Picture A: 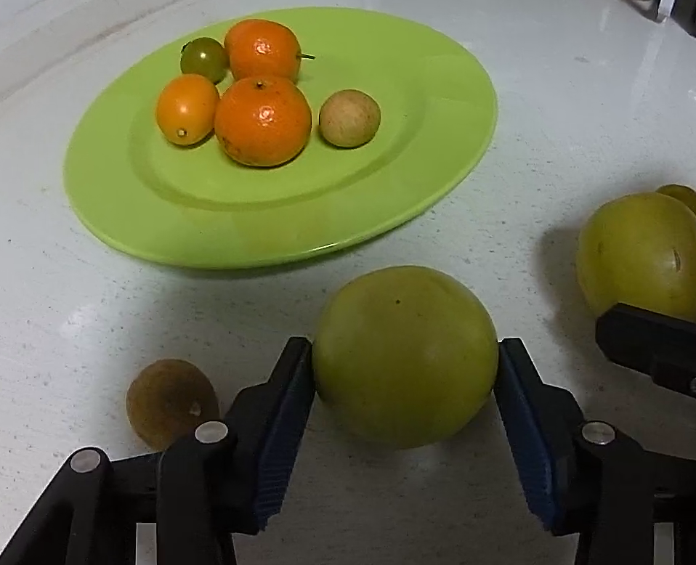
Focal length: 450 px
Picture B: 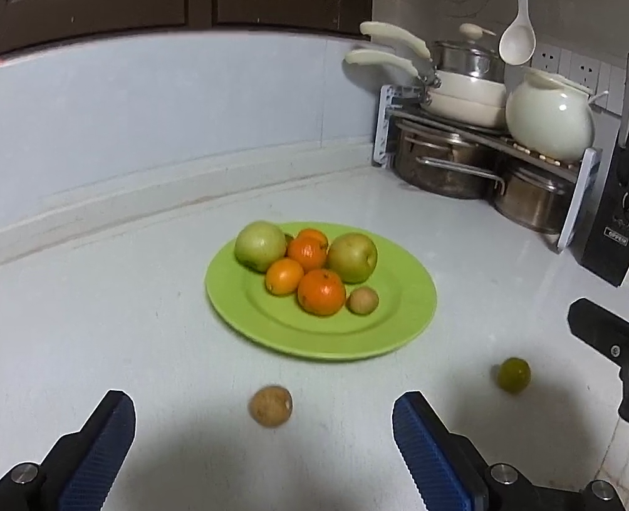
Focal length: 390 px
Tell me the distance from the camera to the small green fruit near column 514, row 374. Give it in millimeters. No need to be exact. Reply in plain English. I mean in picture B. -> About 273 millimeters from the camera.
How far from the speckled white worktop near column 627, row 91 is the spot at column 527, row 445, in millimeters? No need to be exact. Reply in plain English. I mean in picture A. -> Close to 262 millimeters.
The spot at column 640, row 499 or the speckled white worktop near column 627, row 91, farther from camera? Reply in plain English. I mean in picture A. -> It would be the speckled white worktop near column 627, row 91.
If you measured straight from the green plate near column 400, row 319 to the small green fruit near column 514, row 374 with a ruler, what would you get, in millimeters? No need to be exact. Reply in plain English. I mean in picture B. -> Estimated: 112 millimeters.
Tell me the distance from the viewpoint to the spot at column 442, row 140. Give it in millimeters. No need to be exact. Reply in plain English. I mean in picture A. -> Around 179 millimeters.
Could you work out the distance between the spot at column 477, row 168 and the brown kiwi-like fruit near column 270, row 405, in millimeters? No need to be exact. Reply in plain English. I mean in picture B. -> Roughly 551 millimeters in a straight line.
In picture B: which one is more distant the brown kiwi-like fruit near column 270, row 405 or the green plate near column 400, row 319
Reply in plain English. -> That's the green plate.
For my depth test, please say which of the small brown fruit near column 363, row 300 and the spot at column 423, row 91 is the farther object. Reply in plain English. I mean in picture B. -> The spot at column 423, row 91 is more distant.
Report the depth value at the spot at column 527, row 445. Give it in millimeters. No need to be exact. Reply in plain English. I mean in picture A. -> About 82 millimeters from the camera.
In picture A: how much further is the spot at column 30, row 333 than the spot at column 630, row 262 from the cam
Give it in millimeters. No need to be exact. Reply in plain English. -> 43 millimeters farther.
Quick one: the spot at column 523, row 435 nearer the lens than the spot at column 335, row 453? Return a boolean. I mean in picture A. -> True
